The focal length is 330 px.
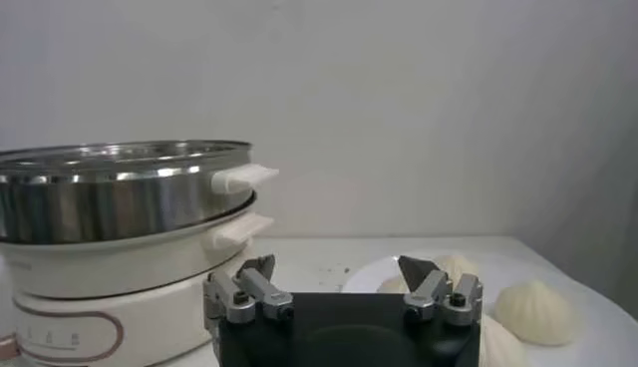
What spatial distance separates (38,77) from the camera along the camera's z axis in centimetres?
68.0

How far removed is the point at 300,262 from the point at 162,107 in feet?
1.407

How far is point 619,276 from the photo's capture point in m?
0.696

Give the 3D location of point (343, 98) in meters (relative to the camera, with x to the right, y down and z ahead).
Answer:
(0.041, -0.172, 0.649)

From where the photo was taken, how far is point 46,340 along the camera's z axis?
0.963ft

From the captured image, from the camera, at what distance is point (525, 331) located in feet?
1.176

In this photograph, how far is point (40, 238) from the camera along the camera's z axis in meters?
0.267

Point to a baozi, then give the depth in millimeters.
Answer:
(537, 309), 352 millimeters

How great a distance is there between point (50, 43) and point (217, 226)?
0.642 m

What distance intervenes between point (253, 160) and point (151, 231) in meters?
0.405

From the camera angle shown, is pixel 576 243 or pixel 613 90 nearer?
pixel 613 90

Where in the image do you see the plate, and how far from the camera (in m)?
[374, 274], 0.498 m

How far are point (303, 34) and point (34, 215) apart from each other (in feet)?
1.717

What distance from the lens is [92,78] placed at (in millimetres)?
674

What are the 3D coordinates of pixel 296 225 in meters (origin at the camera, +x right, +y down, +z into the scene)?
(-0.057, 0.089, 0.711)

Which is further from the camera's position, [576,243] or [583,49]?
[576,243]

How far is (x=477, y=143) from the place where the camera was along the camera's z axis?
2.127ft

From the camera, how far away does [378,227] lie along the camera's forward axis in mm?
698

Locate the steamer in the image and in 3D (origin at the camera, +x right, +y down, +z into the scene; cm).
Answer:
(121, 190), at (-17.1, 0.5, 27.6)
